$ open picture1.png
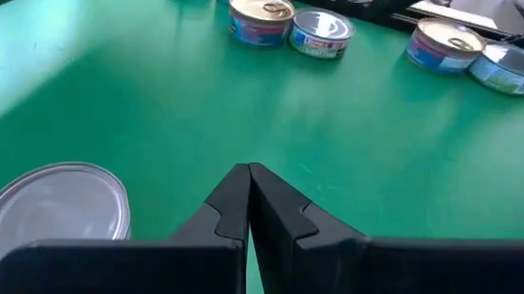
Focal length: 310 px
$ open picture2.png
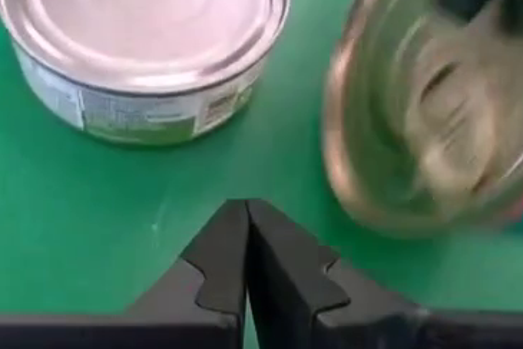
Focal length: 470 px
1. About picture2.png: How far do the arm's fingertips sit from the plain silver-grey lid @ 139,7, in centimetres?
6.7
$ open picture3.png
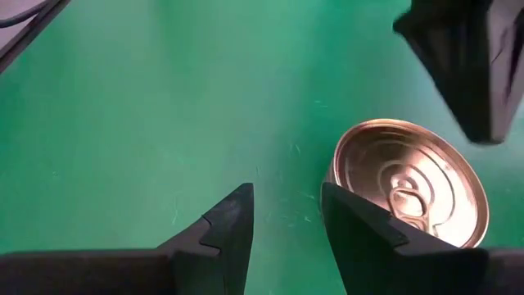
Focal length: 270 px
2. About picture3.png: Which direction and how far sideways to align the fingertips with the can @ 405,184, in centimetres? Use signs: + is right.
7.3
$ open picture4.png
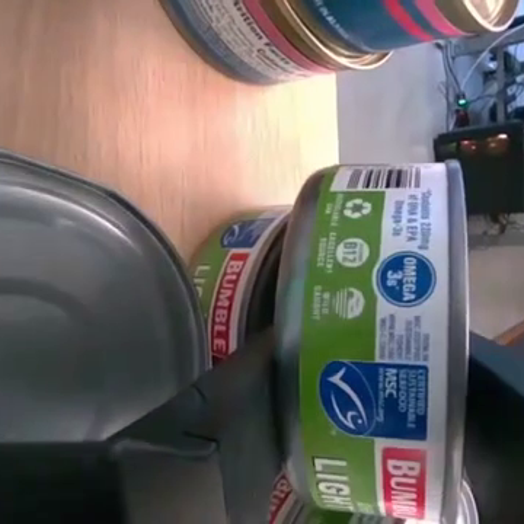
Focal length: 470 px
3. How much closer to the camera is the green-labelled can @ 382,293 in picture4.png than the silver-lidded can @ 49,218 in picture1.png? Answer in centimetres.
10.0
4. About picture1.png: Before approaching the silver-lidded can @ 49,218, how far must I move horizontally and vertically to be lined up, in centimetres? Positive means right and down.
[-11.3, 5.9]
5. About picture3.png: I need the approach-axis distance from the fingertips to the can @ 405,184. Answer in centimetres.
4.6
